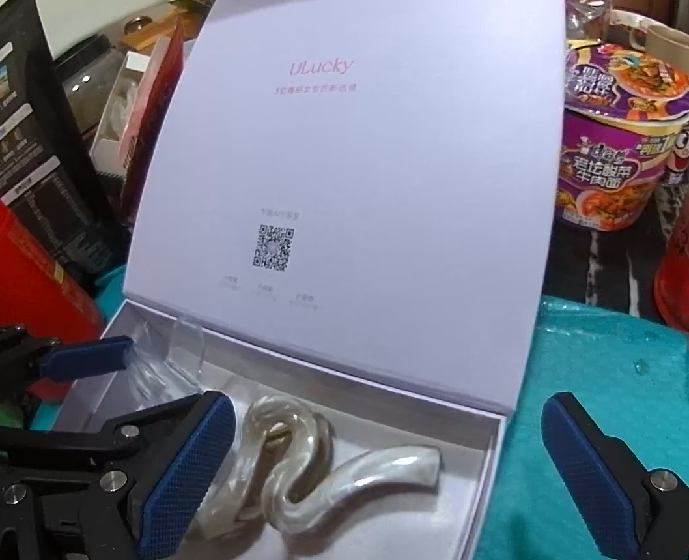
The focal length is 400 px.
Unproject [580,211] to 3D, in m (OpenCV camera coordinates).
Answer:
(0.162, -0.048, 0.240)

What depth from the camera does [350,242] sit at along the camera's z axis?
0.519ft

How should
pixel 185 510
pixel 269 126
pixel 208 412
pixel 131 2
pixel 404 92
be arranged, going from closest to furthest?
pixel 185 510
pixel 208 412
pixel 404 92
pixel 269 126
pixel 131 2

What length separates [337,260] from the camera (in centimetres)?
16.0

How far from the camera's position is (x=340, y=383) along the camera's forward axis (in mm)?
163

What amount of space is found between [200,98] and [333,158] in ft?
0.343

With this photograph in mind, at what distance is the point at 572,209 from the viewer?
0.800 feet

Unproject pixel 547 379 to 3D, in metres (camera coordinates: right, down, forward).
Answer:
(0.103, 0.052, 0.182)

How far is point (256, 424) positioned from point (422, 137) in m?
0.139

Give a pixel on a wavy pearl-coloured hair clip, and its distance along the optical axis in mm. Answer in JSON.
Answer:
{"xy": [331, 480], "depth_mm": 151}

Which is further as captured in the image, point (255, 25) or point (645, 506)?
point (255, 25)

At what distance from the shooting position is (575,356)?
183 mm

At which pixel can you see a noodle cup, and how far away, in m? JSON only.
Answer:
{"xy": [619, 141], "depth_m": 0.180}

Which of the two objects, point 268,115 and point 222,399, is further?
point 268,115

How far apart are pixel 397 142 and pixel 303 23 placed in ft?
0.317

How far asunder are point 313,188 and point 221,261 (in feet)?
0.189

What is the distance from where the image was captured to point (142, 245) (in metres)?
0.213

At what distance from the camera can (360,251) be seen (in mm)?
156

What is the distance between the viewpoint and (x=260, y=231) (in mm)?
177
